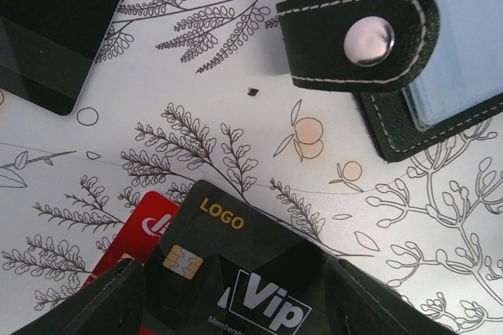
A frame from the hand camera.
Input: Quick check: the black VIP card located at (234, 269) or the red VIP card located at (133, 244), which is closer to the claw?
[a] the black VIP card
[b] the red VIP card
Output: a
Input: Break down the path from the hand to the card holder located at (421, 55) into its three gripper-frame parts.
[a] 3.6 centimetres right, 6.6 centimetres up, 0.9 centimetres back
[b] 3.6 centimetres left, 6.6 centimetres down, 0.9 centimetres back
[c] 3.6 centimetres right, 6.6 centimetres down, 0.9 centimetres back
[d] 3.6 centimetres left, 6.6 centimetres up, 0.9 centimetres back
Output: a
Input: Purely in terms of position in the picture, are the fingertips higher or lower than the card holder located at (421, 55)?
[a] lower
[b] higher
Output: a
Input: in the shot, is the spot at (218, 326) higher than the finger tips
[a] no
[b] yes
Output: a
